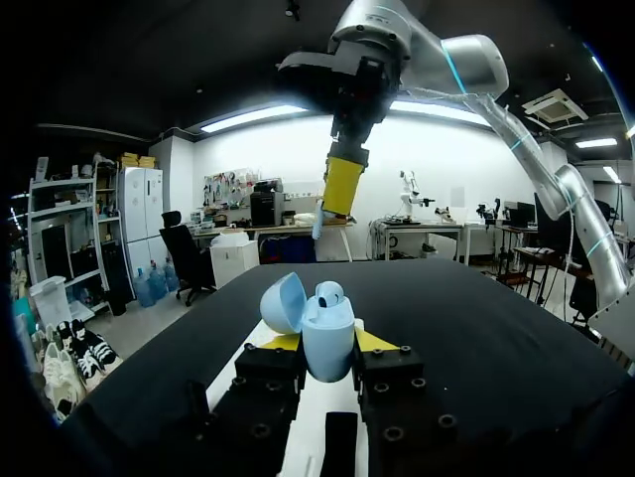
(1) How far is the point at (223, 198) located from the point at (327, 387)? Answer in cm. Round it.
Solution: 363
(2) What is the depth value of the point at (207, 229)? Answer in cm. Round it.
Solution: 288
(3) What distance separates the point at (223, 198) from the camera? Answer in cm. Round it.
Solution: 314
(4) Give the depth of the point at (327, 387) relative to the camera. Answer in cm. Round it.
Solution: 17
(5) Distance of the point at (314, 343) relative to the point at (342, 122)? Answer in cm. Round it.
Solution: 15
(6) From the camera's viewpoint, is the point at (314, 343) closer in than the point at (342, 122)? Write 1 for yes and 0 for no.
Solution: 1
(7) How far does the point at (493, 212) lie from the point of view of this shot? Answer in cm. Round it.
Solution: 228
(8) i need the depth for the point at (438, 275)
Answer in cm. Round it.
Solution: 50
